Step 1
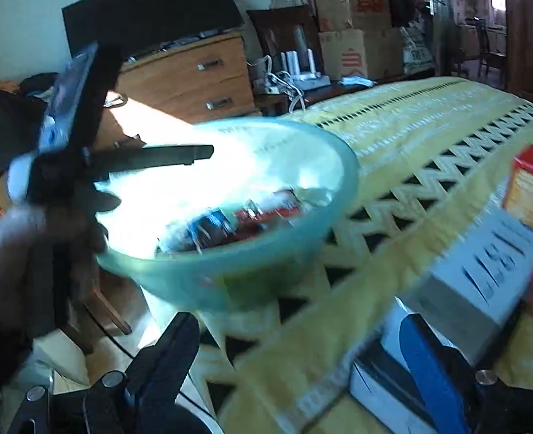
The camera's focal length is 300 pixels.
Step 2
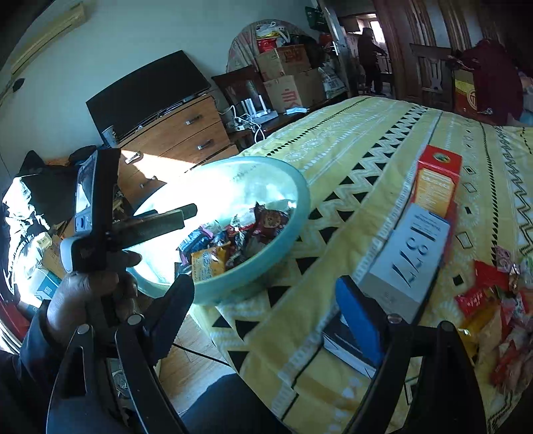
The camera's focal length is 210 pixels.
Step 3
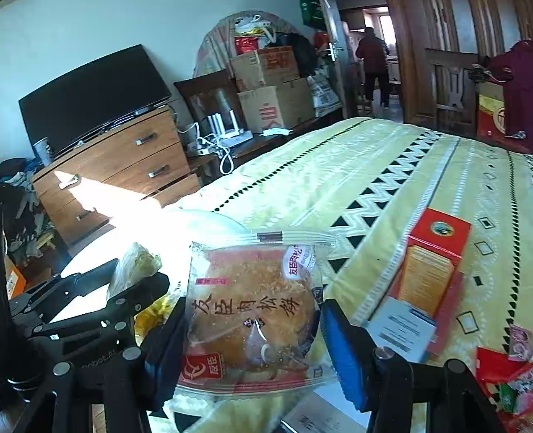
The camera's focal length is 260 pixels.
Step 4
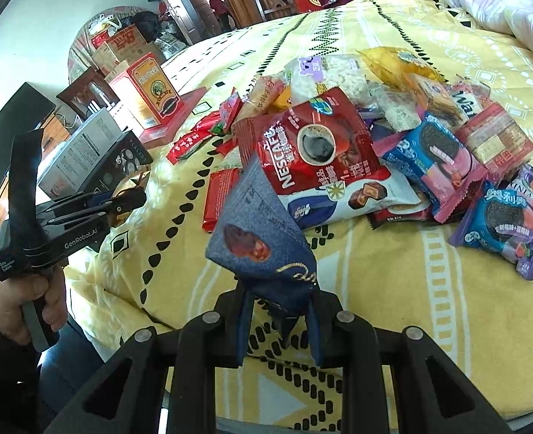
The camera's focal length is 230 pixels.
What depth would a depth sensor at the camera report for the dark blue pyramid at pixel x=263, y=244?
3.5 inches
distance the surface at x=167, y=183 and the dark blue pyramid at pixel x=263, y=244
9.8 inches
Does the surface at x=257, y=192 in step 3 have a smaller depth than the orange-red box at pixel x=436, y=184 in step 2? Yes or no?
no
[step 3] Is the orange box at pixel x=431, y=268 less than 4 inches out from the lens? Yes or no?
no
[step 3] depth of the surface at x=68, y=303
6.1 inches
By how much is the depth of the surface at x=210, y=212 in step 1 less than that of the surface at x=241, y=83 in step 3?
49.0 inches
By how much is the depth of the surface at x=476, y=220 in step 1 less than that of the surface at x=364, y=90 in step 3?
73.3 inches
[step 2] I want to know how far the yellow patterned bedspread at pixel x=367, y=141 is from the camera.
23.0 inches
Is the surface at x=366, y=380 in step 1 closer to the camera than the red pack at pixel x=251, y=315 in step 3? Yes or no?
no
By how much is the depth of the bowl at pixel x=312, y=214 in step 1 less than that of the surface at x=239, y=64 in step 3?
51.5 inches
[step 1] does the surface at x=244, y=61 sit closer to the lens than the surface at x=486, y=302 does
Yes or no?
no
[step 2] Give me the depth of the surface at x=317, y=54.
57.5 inches
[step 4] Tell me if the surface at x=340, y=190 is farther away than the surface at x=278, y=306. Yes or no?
yes
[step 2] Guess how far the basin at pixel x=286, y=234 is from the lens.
9.5 inches
